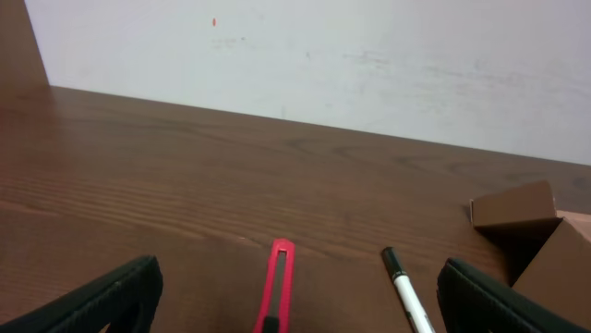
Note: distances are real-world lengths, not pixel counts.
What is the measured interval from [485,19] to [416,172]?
0.939ft

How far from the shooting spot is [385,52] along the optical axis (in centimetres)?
54.6

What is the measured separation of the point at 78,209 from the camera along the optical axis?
33.9 cm

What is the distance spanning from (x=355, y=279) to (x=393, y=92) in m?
0.402

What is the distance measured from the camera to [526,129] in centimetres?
59.3

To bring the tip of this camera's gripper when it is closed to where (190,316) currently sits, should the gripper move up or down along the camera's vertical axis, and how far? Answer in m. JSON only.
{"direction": "down", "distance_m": 0.092}

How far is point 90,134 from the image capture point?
0.488 metres

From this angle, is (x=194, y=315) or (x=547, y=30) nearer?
(x=194, y=315)

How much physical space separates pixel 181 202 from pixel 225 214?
0.060 meters

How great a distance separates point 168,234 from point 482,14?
1.932 feet

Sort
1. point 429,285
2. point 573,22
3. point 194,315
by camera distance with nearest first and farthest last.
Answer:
point 194,315
point 429,285
point 573,22

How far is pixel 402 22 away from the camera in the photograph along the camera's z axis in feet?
1.706

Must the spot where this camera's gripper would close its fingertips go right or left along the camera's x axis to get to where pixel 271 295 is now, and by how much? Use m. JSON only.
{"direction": "left", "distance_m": 0.023}

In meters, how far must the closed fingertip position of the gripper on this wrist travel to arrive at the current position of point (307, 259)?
0.231

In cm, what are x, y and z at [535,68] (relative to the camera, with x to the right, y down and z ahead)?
(42.9, -17.7, 53.6)

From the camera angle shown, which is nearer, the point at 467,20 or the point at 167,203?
the point at 167,203

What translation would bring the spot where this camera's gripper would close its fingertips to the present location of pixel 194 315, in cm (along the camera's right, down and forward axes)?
(-8.6, 9.1, 15.5)

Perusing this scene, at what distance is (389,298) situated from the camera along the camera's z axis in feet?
0.942

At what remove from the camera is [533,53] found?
0.524m

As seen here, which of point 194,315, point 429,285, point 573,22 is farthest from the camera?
point 573,22

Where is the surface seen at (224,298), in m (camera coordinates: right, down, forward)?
(-0.065, 0.117, 0.267)

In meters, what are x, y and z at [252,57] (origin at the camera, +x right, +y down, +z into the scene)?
(-0.086, -0.209, 0.575)

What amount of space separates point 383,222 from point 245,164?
0.221 metres

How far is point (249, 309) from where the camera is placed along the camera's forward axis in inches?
10.29

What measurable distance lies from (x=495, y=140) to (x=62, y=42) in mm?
898

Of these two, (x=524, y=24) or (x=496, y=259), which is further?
(x=524, y=24)

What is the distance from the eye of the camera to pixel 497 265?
1.117ft
